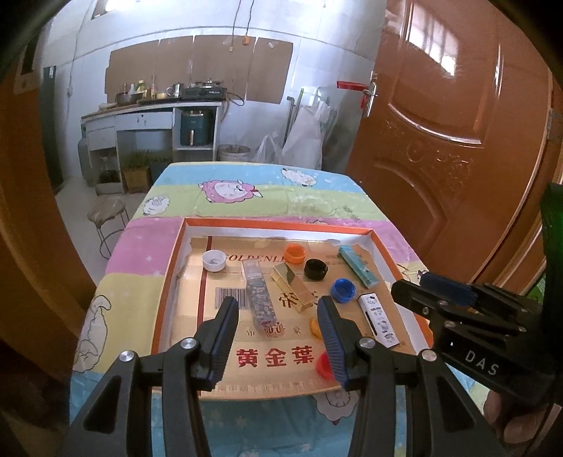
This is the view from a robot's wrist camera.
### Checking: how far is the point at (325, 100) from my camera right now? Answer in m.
1.702 m.

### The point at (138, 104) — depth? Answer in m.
1.041 m.

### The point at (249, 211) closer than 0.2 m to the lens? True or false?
False.

